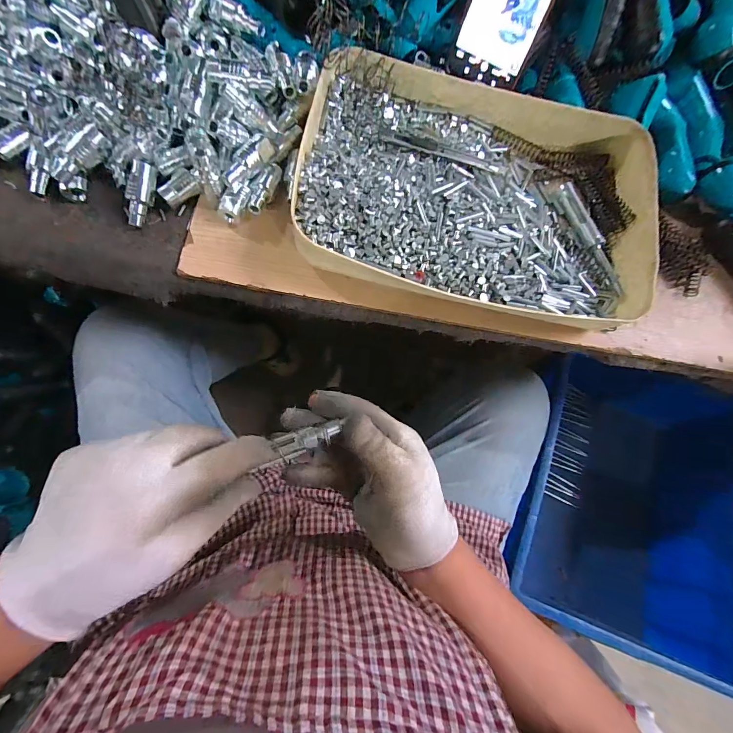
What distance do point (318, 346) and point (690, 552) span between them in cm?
75.7

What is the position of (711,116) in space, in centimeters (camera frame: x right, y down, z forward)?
(38.9, -28.2, 40.0)

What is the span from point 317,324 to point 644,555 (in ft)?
2.434

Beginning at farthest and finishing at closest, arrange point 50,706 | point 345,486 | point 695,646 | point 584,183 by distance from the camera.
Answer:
point 695,646, point 584,183, point 345,486, point 50,706

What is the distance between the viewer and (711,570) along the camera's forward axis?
0.479m

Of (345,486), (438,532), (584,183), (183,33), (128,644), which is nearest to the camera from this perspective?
(128,644)

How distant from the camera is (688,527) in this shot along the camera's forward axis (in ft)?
1.751

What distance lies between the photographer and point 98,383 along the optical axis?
14.89 inches

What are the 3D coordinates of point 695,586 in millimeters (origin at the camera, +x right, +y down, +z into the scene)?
(449, 300, 484)

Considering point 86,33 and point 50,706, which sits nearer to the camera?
point 50,706

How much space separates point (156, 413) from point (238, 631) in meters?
0.278

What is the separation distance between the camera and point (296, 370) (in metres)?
0.862

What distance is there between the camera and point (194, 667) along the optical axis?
16.7 cm

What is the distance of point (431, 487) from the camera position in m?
0.250

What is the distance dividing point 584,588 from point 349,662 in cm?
53.9

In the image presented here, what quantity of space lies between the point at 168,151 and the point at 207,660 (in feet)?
1.228

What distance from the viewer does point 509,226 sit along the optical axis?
0.339m

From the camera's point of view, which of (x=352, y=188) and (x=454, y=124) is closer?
(x=352, y=188)

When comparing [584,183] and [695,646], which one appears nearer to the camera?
[584,183]

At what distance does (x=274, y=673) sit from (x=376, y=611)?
2.51 inches

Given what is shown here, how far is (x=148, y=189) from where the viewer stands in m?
0.305

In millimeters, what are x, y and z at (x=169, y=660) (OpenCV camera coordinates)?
(-94, 140, 169)

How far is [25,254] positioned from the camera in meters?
0.299
